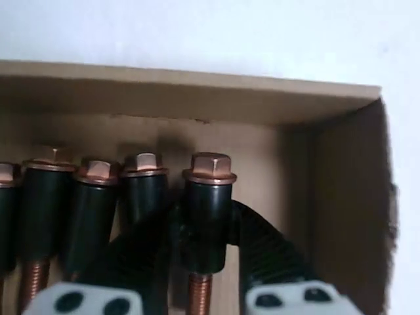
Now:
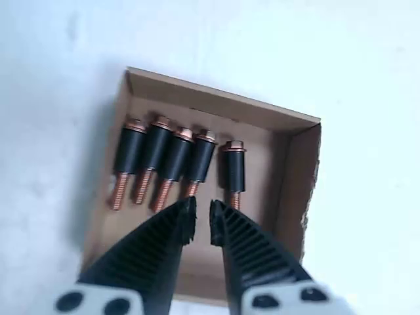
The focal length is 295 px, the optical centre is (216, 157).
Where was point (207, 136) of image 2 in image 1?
[140, 167]
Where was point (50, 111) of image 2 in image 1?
out of view
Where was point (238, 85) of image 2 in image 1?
[197, 51]
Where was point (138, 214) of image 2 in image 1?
out of view
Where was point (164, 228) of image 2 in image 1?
on the gripper
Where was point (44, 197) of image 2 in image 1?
out of view
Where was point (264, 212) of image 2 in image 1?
hidden
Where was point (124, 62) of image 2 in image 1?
out of view
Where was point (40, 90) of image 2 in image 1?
out of view
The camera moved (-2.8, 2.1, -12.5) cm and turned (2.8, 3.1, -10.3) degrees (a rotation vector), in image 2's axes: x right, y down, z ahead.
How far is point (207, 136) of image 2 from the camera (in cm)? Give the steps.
Match in image 1: (140, 167)
Lens distortion: small
Corrected for the turn = (140, 167) rotated by (-2.8, -3.1, 10.3) degrees = (121, 166)
Disparity in x = 121 - 207 = -86 px
Pixels from centre = 121 - 216 = -95 px
Depth = (focal length * move right - pixels from centre * move ahead) / disparity = (295 * (-2.8) - (-95) * (-12.5)) / (-86) = (-826 - 1187.5) / (-86) = -2013.5 / (-86) = 23.4 cm
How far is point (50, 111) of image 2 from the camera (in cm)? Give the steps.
Match in image 1: out of view, so can't triangulate
Depth ~ 23.4 cm
